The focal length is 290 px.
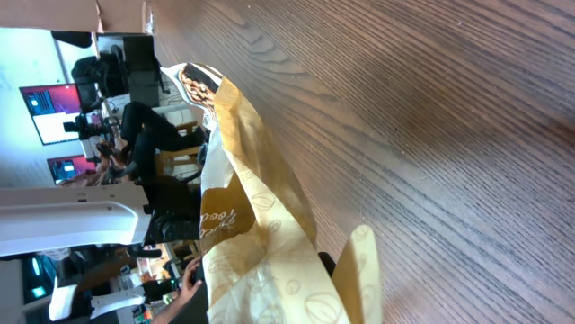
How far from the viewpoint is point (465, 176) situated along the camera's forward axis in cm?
19.5

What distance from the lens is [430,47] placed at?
0.639ft

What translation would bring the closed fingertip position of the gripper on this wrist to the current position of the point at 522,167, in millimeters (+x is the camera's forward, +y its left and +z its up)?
(72, -138, 31)

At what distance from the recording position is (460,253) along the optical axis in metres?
0.21

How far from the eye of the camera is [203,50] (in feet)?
1.71

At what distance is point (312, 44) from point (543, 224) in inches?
9.05

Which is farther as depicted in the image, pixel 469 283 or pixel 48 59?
pixel 48 59

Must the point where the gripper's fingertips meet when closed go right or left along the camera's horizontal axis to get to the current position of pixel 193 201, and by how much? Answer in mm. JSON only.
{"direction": "left", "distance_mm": 121}

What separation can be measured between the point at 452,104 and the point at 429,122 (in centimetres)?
2.0

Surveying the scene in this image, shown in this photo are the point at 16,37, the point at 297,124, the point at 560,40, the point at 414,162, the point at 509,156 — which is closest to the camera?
the point at 560,40

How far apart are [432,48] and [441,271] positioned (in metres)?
0.17

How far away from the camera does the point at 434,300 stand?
0.24 metres

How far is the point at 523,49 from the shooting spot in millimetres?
155

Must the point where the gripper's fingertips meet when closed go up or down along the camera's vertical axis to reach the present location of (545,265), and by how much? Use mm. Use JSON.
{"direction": "down", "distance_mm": 27}

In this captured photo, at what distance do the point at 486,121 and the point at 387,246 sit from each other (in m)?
0.14

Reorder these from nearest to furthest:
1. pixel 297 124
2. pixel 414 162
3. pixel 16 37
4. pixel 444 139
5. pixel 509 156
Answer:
pixel 509 156
pixel 444 139
pixel 414 162
pixel 297 124
pixel 16 37

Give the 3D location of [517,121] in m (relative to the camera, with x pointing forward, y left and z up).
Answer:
(0.164, -0.132, 0.023)

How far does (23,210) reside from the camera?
0.28 metres

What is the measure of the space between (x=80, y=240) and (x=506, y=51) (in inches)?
16.63

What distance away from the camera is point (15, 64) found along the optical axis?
2884 millimetres

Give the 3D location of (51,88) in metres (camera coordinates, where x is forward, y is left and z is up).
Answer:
(2.892, 2.339, 0.722)

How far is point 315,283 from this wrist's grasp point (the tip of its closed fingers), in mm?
25

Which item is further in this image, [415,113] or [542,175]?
[415,113]

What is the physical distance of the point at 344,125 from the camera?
277 millimetres

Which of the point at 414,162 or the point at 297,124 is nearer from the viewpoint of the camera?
the point at 414,162

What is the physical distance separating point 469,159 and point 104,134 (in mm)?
3050

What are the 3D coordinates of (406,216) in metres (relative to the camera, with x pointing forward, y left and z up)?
(0.241, -0.101, -0.046)
